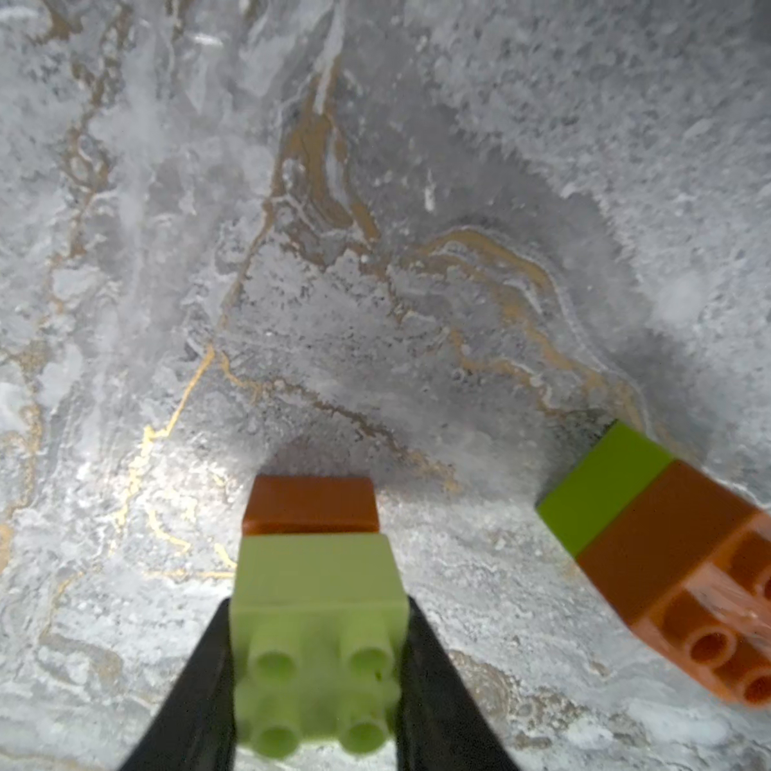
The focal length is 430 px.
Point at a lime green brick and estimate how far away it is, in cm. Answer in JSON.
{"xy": [321, 603], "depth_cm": 7.9}
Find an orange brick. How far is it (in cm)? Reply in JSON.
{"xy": [719, 590], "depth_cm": 8.0}
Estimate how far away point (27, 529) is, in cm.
11.8
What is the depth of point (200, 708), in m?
0.07
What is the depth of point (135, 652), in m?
0.13
